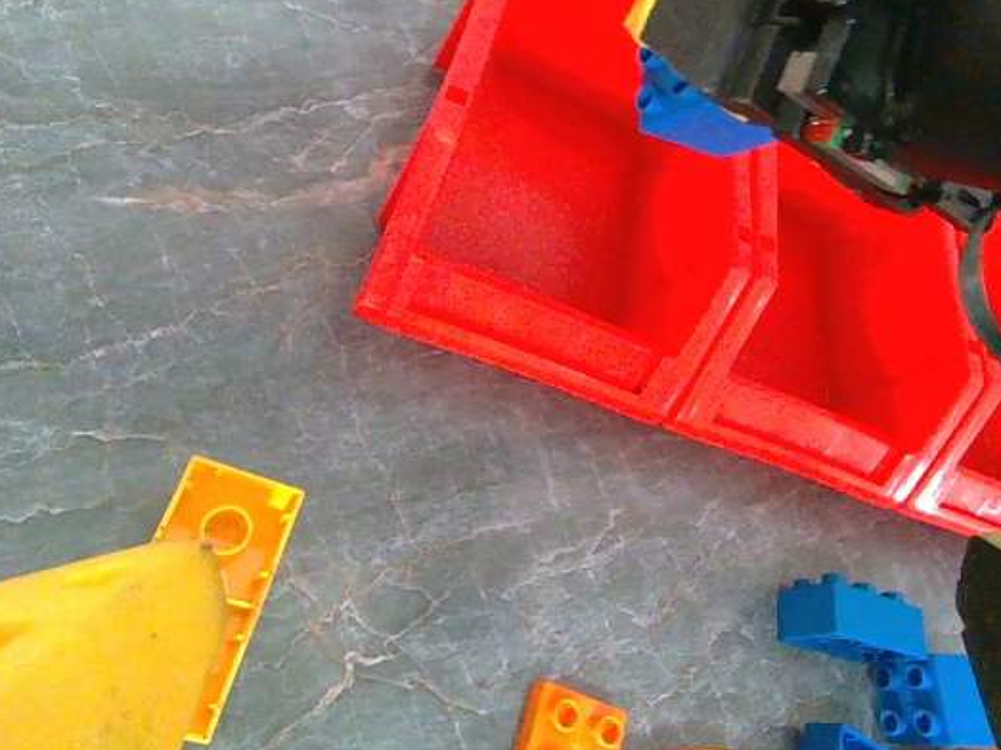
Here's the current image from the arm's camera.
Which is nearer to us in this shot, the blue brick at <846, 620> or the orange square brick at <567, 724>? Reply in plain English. The orange square brick is closest.
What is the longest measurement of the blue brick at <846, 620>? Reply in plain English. around 58 mm
